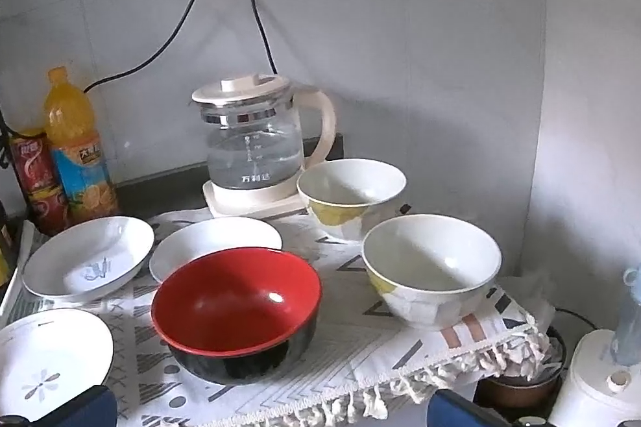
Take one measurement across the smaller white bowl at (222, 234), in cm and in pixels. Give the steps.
Actual size ≈ 17.1 cm
Edge pixels: (150, 261), (273, 227)
Size in pixels = √((273 - 150)² + (261 - 227)²) = 128 px
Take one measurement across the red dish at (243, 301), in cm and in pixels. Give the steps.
Actual size ≈ 16.4 cm
Edge pixels: (153, 318), (321, 287)
Size in pixels = √((321 - 153)² + (318 - 287)²) = 171 px
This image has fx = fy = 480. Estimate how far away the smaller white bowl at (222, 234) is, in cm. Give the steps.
Distance = focal length × actual size / size in pixels = 480 × 17.1 / 128 = 64.1 cm
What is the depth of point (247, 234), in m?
0.665
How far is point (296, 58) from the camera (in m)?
0.784
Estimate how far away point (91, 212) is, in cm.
73.8
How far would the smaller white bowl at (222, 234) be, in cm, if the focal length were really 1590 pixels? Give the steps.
Distance = focal length × actual size / size in pixels = 1590 × 17.1 / 128 = 212.4 cm
